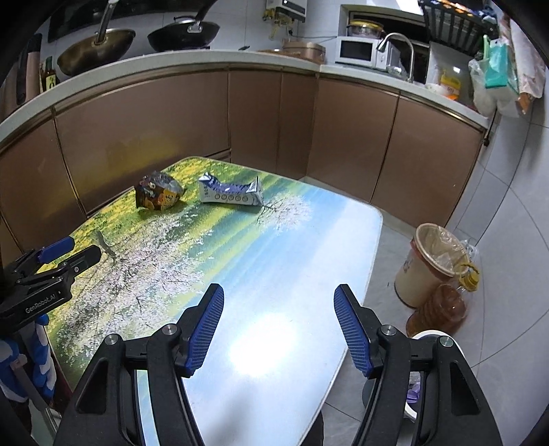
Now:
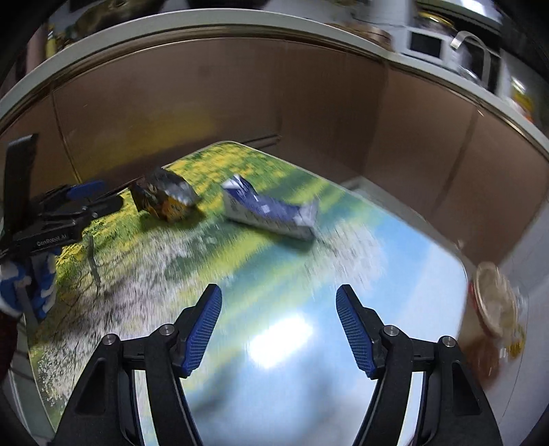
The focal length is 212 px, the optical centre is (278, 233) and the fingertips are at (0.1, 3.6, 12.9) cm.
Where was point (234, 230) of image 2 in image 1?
[208, 208]
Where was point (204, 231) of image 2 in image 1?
[188, 211]
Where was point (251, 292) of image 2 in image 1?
[224, 236]
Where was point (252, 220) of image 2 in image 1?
[219, 199]
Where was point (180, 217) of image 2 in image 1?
[170, 205]
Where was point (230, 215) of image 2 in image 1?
[204, 200]
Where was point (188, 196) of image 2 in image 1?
[177, 188]
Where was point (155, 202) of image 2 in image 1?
[152, 196]
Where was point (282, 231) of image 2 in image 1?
[239, 202]
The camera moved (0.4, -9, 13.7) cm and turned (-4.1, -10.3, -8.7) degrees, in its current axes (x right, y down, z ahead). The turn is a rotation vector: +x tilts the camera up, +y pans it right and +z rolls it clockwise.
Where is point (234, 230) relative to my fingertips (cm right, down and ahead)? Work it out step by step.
In image 1: (208, 208)
Lens distortion: too large to triangulate
Depth ~ 27.4 cm
Right of the camera ~ -5.8 cm
Down from the camera ~ -0.5 cm
From the fingertips = (right, down, depth) - fingertips = (-5.8, -0.5, 27.4) - (0.1, 3.6, 12.9) = (-5.9, -4.1, 14.5) cm
Would the fingertips close on that exact spot? no
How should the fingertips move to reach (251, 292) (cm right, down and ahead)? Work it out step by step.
In image 1: (224, 236)
Lens distortion: small
With the camera's turn undone = (224, 236) rotated by (4.1, 10.3, 8.7) degrees = (264, 216)
Shift in y = 216 - 292 = -76 px
Pixels from centre = 216 - 233 = -17 px
Depth = (focal length * move down - pixels from centre * move ahead) / shift = (212 * (-9) - (-17) * 13.7) / (-76) = (-1908 - (-232.9)) / (-76) = -1675.1 / (-76) = 22.0 cm
Right of the camera ~ -3.0 cm
Down from the camera ~ 6.3 cm
From the fingertips = (right, down, depth) - fingertips = (-3.0, 6.3, 22.0) - (0.1, 3.6, 12.9) = (-3.1, 2.7, 9.1) cm
Would the fingertips close on that exact spot? no
